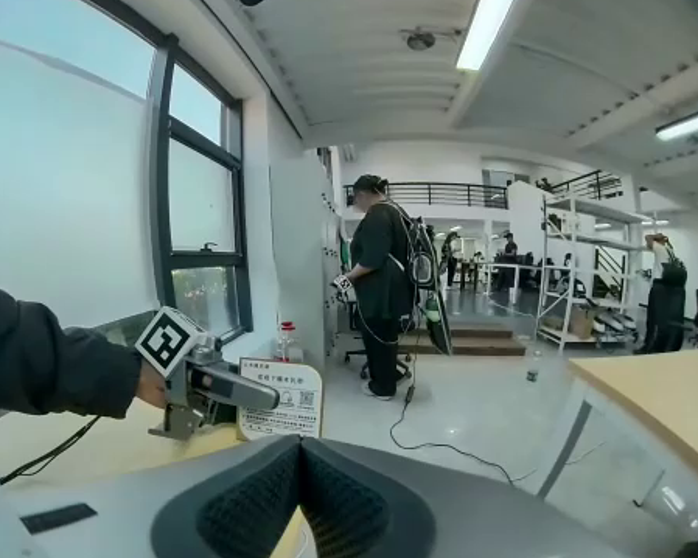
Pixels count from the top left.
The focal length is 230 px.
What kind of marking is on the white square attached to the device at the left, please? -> A black-and-white square marker pattern
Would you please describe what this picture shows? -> A gripper's dark jaws are in the foreground of a bright, white-walled workspace, where an arm with another gripper device reaches in beside a printed sign and a person in dark clothes and a cap stands wearing equipment on their back.
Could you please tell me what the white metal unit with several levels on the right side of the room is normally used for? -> Storing things on shelves
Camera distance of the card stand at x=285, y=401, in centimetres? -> around 25 cm
